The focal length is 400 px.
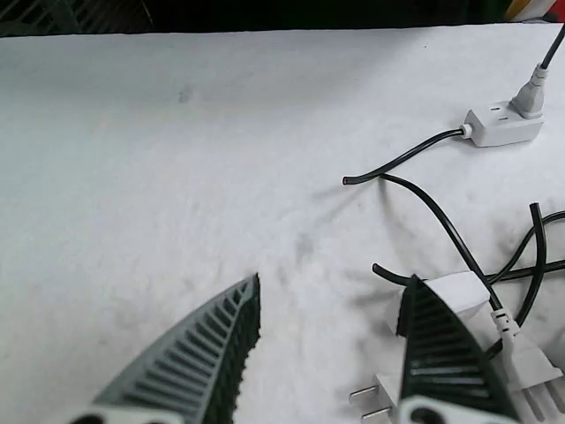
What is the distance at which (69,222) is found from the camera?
246 millimetres

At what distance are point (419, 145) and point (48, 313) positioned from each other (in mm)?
240

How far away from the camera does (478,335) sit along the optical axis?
200mm

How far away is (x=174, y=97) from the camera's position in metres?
0.303

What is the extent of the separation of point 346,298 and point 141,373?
0.147 meters

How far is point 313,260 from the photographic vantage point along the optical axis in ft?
0.737

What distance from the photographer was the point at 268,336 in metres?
0.202

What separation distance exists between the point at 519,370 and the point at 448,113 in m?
0.173

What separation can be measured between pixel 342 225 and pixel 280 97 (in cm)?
11.7

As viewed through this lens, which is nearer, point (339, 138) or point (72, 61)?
point (339, 138)

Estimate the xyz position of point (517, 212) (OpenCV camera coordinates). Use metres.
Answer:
(0.143, 0.003, 0.239)

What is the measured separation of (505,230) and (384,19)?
23.0 centimetres

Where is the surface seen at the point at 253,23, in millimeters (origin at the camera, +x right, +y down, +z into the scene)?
(-21, -177, 386)

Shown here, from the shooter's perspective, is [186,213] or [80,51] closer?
[186,213]

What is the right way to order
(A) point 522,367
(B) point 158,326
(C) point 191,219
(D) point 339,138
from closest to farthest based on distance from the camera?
(A) point 522,367
(B) point 158,326
(C) point 191,219
(D) point 339,138

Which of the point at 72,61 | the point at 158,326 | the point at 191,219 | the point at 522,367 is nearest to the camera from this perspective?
the point at 522,367

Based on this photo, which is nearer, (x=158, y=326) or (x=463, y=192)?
(x=158, y=326)

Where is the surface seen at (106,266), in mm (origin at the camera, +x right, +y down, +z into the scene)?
(-96, 33, 228)

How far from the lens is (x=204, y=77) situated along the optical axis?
315 millimetres

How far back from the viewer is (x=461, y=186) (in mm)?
250

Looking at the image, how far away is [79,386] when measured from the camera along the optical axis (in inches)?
7.64

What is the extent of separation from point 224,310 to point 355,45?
283mm

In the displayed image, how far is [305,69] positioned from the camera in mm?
314
